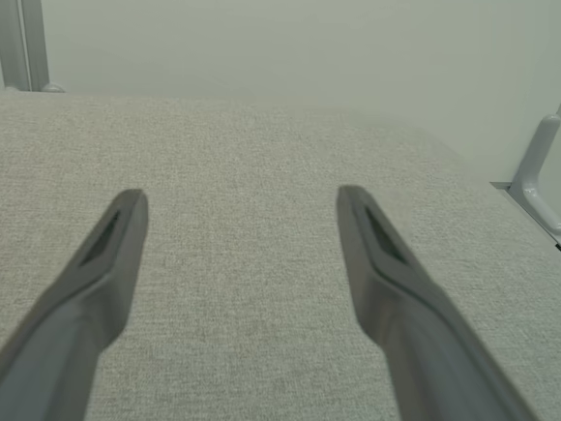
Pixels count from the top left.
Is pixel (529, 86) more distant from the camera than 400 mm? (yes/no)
yes

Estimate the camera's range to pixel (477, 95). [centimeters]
That's 91.5 cm.

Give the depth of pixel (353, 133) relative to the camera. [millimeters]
Somewhere near 477 mm.

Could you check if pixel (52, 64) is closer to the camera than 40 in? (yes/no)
yes

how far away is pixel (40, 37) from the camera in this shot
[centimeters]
Pixel (40, 37) sits about 70.7 cm away.

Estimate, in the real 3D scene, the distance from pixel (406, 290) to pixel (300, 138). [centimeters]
approx 36.7 cm

